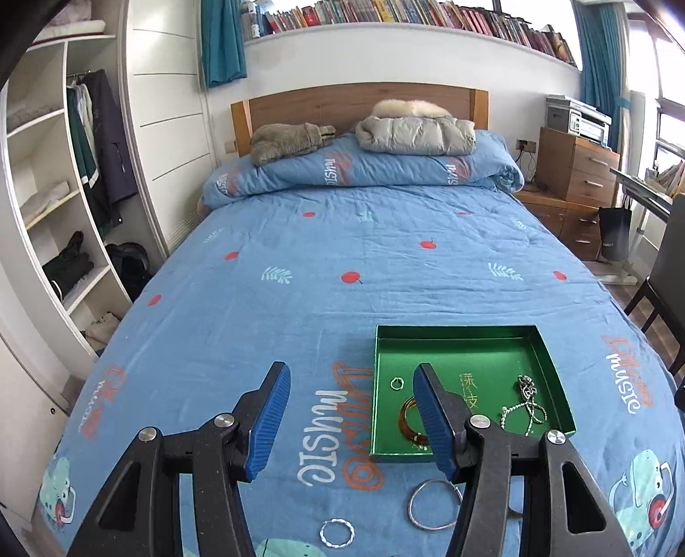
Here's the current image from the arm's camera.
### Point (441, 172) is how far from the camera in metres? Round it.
1.11 m

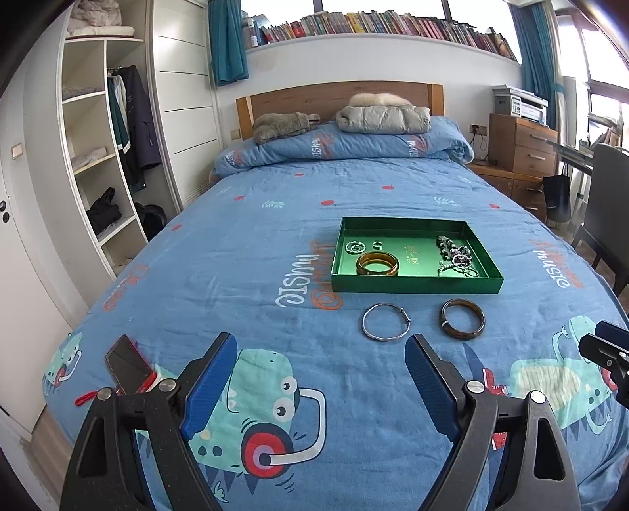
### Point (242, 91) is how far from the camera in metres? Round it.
1.58 m

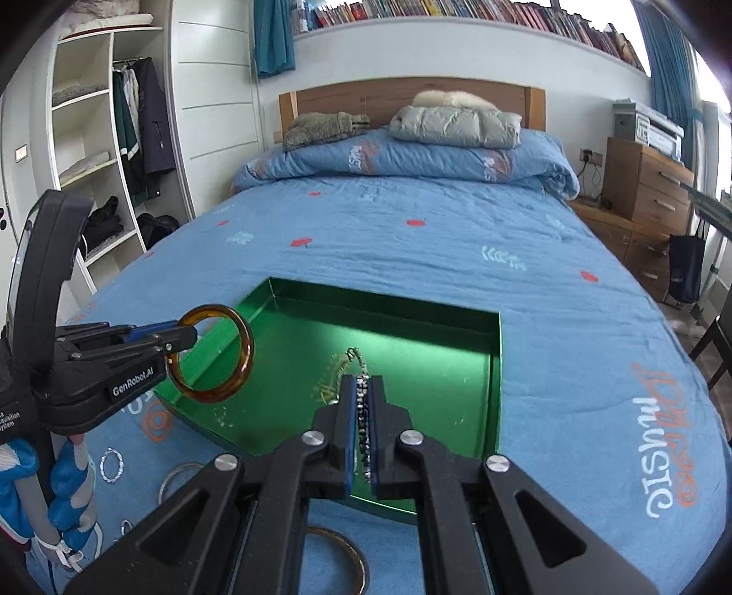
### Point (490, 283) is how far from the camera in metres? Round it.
0.39 m

